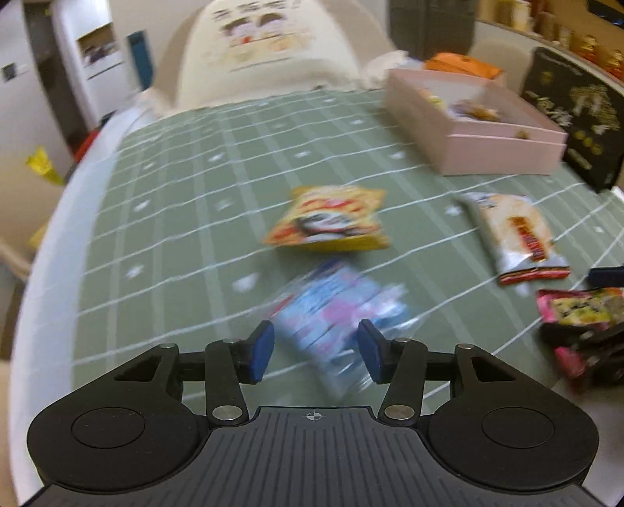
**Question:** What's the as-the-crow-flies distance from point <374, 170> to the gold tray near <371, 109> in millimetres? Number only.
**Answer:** No gold tray in view.

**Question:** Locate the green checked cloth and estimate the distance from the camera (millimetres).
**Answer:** <187, 218>, 262 millimeters

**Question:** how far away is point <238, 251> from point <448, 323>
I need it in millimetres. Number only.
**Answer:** 167

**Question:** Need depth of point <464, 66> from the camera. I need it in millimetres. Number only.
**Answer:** 391

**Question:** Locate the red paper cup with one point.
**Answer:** Not in frame.

